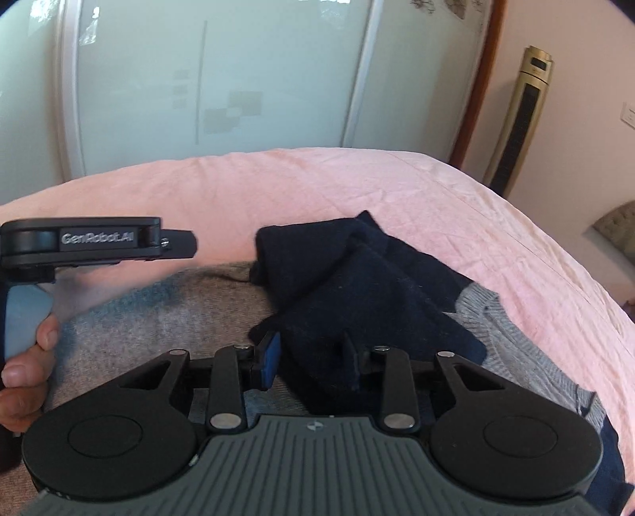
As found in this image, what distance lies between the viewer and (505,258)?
330 millimetres

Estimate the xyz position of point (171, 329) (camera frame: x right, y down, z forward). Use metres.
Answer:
(-0.092, 0.040, 0.173)

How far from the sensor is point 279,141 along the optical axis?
27.08 inches

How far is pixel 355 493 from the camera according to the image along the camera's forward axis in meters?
0.038

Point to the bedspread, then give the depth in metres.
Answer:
[397,187], 0.420 metres

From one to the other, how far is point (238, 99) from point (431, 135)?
826 mm

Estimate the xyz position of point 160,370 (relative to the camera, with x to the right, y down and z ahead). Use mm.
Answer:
(-48, 32, 80)

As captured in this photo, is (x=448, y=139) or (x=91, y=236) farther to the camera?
(x=448, y=139)

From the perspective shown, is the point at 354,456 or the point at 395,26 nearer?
the point at 354,456

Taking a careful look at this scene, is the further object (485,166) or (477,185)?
(485,166)

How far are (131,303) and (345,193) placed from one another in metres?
0.280

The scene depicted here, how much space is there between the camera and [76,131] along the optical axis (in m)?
0.391

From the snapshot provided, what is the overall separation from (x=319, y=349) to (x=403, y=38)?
95.3cm

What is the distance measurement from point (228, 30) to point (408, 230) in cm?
53.3

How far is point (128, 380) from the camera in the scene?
0.069 metres

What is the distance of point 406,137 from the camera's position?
0.968m

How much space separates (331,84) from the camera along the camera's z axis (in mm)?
655

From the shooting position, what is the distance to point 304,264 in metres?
0.203
